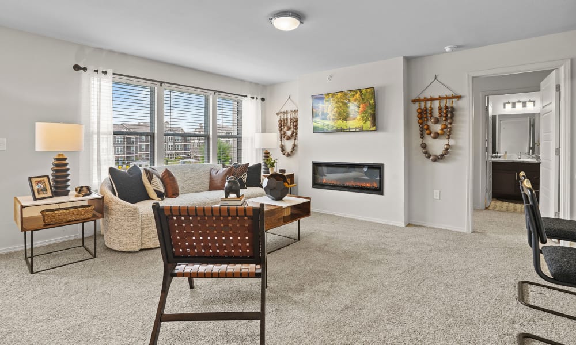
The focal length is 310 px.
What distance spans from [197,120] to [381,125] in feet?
9.37

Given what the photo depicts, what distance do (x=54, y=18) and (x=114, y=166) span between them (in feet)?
5.72

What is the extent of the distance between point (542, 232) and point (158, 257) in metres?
3.01

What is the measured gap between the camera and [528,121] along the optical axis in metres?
6.28

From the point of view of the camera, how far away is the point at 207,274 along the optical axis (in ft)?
5.58

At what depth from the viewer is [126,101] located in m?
4.18

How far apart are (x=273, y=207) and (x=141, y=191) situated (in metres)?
1.69

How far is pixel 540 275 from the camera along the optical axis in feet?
5.68

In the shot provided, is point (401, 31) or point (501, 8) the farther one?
point (401, 31)

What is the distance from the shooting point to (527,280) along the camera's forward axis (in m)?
2.52

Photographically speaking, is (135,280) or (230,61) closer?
(135,280)

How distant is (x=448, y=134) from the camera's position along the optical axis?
13.2 feet

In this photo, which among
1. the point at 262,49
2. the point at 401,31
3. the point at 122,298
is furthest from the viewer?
the point at 262,49

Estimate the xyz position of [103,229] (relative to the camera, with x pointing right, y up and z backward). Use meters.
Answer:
(-2.04, -0.63, -3.47)

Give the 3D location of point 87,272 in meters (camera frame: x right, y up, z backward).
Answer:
(-1.72, -0.86, -2.70)

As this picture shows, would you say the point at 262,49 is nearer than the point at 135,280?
No

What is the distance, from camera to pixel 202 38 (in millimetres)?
3496

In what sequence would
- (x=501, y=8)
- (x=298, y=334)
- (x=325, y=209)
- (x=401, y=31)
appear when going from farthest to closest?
(x=325, y=209), (x=401, y=31), (x=501, y=8), (x=298, y=334)

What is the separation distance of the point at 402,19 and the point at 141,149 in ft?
11.9

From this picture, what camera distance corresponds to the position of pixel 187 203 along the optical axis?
375cm

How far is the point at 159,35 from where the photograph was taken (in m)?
3.39

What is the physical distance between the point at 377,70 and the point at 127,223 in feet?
12.2

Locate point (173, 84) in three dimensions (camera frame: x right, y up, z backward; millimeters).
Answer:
(-1691, 1293, -4609)
